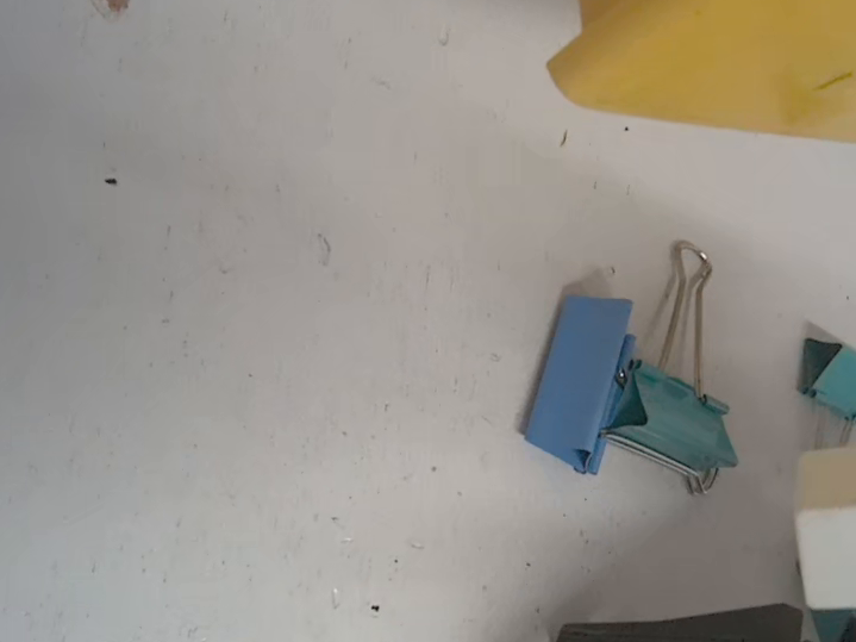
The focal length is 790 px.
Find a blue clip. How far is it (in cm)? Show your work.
Pixel: (589, 353)
Opposite edges: (560, 457), (605, 298)
Apparent span = √((605 − 560)² + (457 − 298)²) = 165 px
True span ≈ 5.4 cm
Depth = focal length × true span / apparent span = 790 × 5.4 / 165 = 25.9 cm
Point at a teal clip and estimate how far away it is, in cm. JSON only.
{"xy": [668, 422], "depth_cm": 29.3}
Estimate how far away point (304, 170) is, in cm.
23.1
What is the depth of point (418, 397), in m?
0.25
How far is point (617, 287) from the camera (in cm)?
30.2
